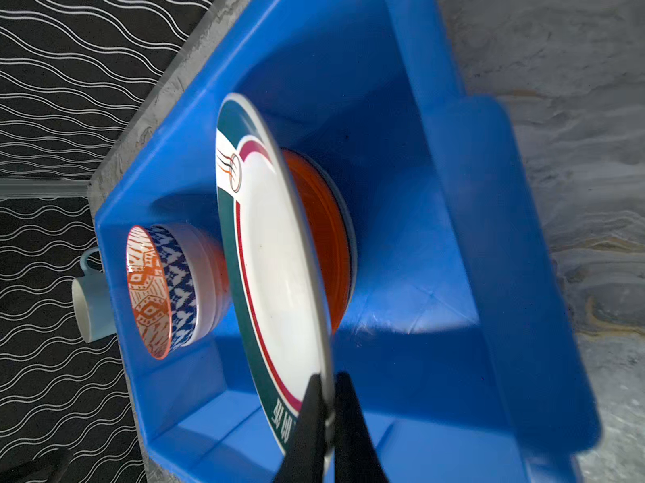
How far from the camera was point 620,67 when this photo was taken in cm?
11.3

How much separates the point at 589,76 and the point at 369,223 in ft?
0.43

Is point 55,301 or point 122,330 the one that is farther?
point 55,301

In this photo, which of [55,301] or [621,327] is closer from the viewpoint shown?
[621,327]

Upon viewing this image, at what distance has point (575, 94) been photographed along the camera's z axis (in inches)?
4.84

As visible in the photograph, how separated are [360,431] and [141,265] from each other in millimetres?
298

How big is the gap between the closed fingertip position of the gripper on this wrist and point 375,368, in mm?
130

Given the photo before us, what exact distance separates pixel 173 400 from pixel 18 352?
546 millimetres

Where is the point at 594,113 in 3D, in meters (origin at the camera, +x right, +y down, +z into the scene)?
(0.126, -0.056, 0.120)

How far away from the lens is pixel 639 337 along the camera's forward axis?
0.12 m

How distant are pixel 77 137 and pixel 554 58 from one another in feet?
2.32

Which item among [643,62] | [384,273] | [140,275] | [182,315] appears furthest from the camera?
[140,275]

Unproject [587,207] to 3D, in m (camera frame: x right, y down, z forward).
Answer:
(0.128, -0.015, 0.126)

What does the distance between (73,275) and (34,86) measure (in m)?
0.46

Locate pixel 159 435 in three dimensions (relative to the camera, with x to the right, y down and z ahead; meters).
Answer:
(-0.179, 0.199, 0.307)

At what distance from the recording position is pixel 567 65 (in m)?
0.12

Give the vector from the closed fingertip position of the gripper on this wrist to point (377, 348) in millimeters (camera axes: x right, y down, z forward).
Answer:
(40, 28, 112)

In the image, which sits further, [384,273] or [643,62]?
[384,273]

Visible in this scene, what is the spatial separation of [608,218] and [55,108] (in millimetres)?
669

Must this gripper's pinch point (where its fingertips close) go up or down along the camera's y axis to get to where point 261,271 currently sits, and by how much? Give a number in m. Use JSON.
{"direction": "up", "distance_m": 0.029}

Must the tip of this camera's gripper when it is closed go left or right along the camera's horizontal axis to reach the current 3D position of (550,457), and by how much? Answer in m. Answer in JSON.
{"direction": "right", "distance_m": 0.058}

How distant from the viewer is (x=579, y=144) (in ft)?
0.41

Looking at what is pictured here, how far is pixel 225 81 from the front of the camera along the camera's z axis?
14.6cm

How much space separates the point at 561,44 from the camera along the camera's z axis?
0.12m

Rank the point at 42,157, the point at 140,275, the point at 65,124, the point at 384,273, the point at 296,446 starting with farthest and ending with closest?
the point at 42,157, the point at 65,124, the point at 140,275, the point at 384,273, the point at 296,446

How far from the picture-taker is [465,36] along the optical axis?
0.15 m

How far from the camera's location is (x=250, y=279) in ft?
0.65
